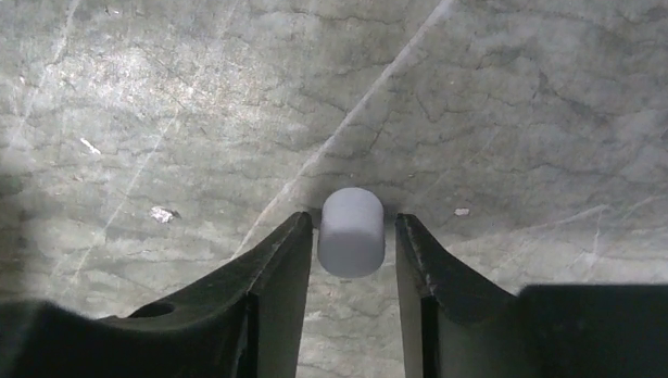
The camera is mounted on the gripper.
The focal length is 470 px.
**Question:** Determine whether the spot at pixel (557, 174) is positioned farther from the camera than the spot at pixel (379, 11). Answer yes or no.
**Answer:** Yes

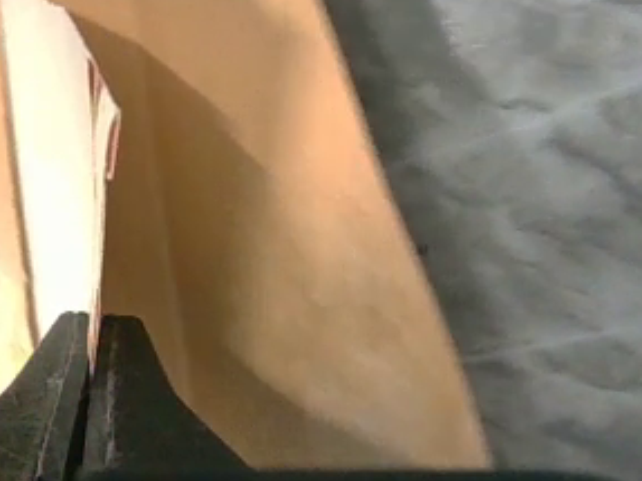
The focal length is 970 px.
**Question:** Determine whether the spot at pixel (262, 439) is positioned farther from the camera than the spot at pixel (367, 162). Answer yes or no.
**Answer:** Yes

